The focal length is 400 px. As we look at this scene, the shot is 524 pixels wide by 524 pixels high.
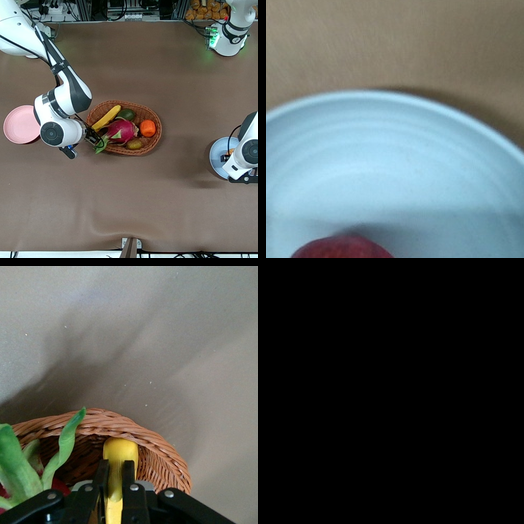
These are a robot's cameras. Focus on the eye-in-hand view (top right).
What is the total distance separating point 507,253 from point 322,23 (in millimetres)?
139

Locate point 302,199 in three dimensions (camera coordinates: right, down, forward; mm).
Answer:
(-49, 37, 208)

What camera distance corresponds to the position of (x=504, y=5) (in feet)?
0.60

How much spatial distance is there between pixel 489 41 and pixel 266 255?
0.525 ft

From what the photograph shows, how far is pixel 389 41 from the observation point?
0.19 meters

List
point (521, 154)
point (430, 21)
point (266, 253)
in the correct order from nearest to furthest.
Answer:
point (521, 154) → point (430, 21) → point (266, 253)

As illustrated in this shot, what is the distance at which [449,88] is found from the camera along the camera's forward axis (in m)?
0.19

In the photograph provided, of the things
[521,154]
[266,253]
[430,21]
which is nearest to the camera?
[521,154]

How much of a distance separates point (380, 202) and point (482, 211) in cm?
4.9

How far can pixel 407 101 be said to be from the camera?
16.8cm

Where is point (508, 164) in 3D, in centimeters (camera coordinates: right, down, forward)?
(4.7, 1.5, 17.6)

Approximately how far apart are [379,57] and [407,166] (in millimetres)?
53

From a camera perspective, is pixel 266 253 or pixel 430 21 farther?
pixel 266 253

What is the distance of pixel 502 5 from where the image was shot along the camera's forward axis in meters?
0.18

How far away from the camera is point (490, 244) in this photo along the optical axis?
0.638 ft

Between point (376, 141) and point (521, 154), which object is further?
point (376, 141)

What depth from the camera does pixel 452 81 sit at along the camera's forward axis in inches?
7.50

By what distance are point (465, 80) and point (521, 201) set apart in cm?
5.8

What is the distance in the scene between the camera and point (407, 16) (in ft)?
0.62

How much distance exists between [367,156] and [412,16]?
67mm

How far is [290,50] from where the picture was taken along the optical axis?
200 mm

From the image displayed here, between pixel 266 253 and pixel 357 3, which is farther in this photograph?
pixel 266 253

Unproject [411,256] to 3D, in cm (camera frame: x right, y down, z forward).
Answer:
(0.8, 6.5, 20.5)
